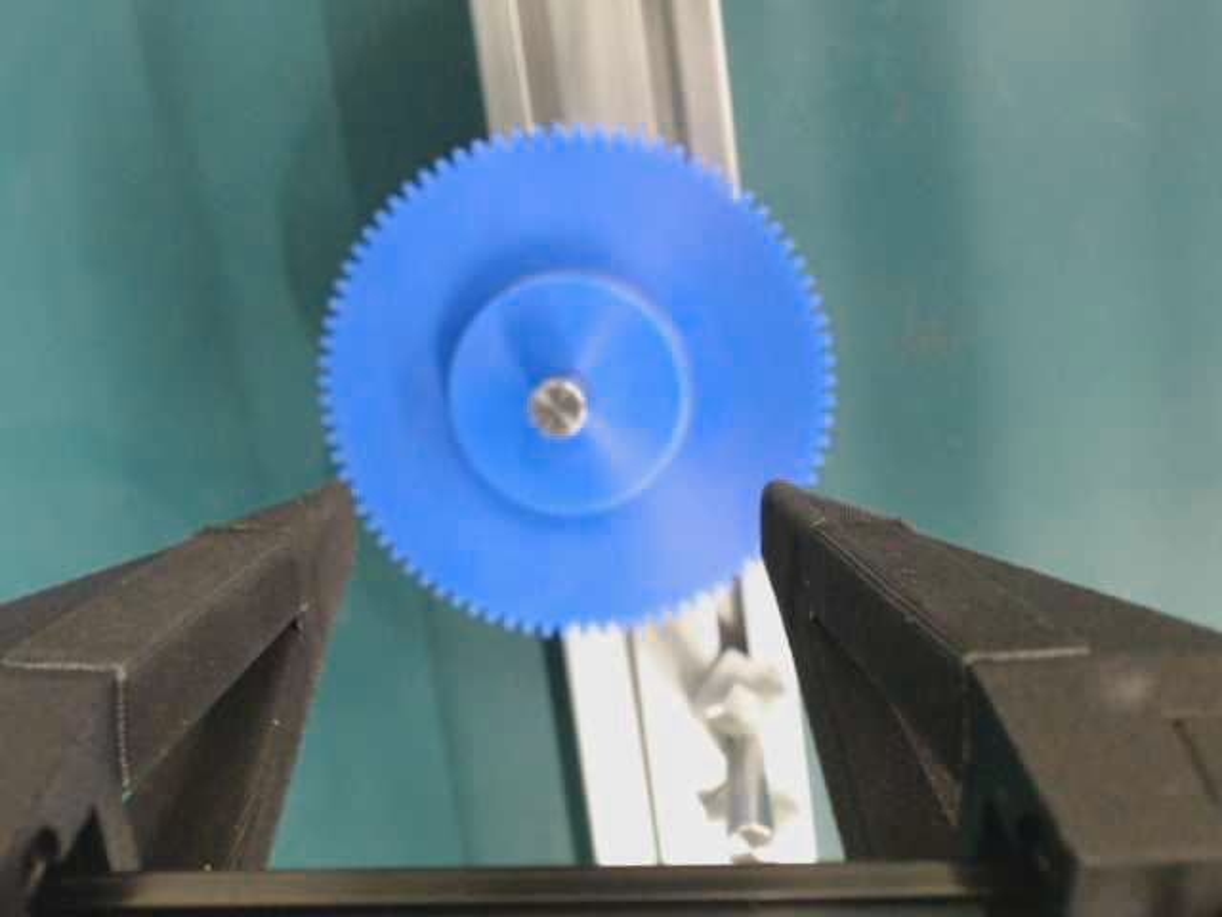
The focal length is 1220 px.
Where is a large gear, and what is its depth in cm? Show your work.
Pixel: (579, 342)
Endpoints: (415, 572), (729, 184)
Size in the image = sqrt((729 - 415)^2 + (572 - 184)^2) = 499 px
True size: about 12.0 cm
Depth = focal length * true size / size in the image = 1220 * 12.0 / 499 = 29.3 cm
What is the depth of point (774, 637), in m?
0.319
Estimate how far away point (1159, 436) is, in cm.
32.4
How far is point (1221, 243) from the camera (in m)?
0.314
